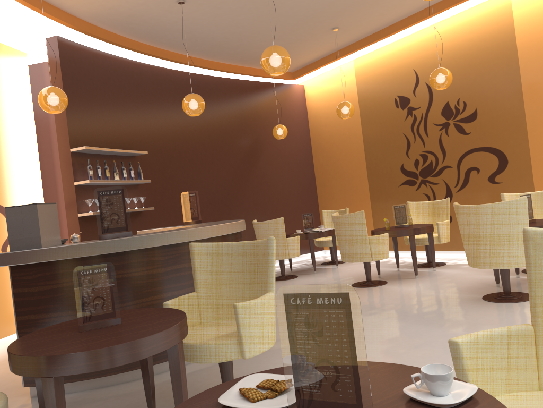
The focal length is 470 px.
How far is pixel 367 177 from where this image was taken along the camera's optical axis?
30.3 ft

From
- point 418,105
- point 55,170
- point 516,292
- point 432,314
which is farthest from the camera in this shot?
point 418,105

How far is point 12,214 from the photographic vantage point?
3.56 metres

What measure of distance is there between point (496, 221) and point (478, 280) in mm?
1575

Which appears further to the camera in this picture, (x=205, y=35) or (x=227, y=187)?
(x=227, y=187)

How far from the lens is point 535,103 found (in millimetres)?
6632

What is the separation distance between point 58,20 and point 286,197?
543cm

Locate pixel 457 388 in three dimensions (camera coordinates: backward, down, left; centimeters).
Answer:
(-118, 46, -47)

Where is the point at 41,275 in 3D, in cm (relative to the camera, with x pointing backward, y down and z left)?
(-348, 53, 170)

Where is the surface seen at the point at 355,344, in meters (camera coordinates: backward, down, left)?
(-1.03, 0.31, -0.18)

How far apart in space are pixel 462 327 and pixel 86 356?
3.11 m

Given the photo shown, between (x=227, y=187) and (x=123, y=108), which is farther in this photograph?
(x=227, y=187)

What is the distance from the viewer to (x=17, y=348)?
2.22 meters

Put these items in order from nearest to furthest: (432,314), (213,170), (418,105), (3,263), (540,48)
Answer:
1. (3,263)
2. (432,314)
3. (540,48)
4. (418,105)
5. (213,170)

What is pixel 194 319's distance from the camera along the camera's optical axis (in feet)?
10.5

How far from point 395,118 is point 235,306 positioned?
6753 mm

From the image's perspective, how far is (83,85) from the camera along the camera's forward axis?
660cm

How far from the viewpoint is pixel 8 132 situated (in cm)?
622

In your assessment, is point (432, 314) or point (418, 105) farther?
point (418, 105)

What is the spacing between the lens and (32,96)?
7.22 m

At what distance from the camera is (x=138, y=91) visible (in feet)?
24.9

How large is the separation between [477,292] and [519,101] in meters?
3.23

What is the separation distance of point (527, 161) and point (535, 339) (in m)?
5.93
